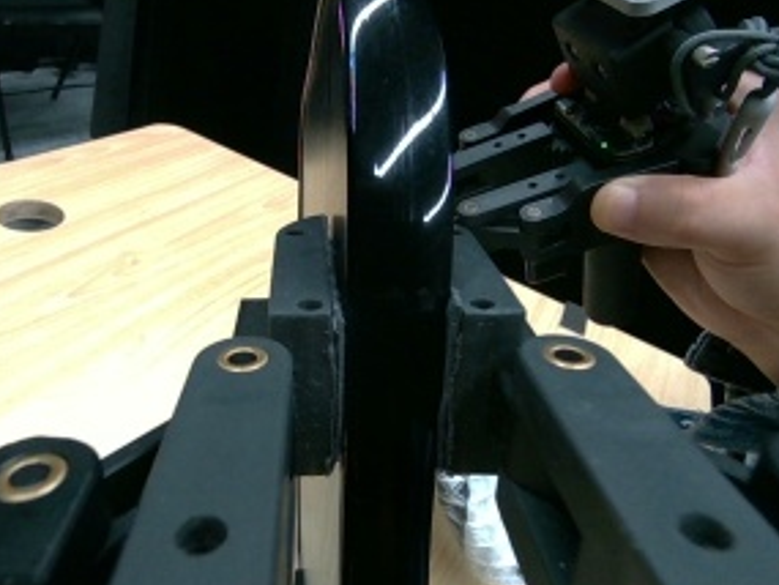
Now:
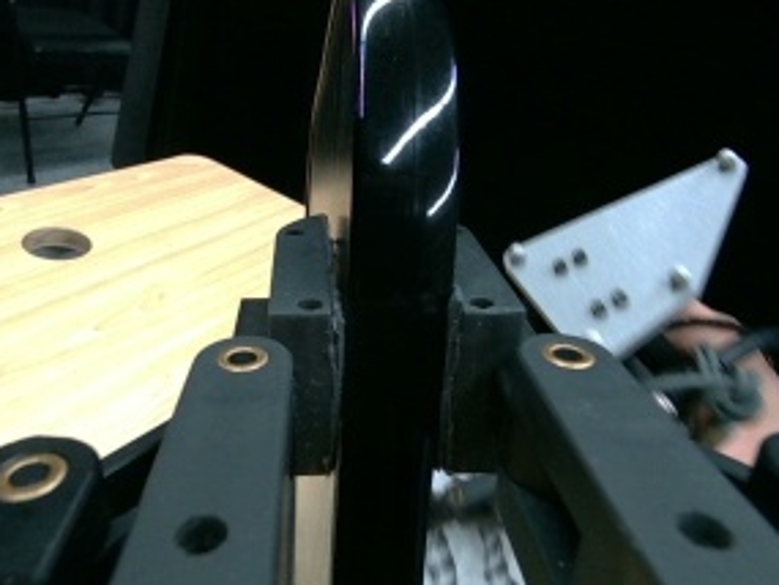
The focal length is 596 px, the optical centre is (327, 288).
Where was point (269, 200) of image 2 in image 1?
[240, 167]
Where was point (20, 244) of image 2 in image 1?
out of view
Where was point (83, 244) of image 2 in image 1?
[56, 216]
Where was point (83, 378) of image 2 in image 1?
[59, 342]
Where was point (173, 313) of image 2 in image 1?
[146, 278]
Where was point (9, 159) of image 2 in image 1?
out of view
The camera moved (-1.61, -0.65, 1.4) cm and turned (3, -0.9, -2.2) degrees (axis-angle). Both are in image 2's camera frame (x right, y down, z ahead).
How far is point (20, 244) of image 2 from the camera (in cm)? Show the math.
In image 1: out of view, so can't triangulate
Depth ~ 44.0 cm
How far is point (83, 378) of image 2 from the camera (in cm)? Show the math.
In image 1: (59, 342)
Lens distortion: small
With the camera's turn undone = (59, 342) rotated by (-3, 0.9, 2.2) degrees = (66, 363)
Disparity in x = 66 - 83 = -17 px
Pixels from centre = 66 - 327 = -261 px
Depth = (focal length * move right - pixels from centre * move ahead) / disparity = (596 * (-1.61) - (-261) * 1.4) / (-17) = (-959.56 - (-365.4)) / (-17) = -594.16 / (-17) = 35.0 cm
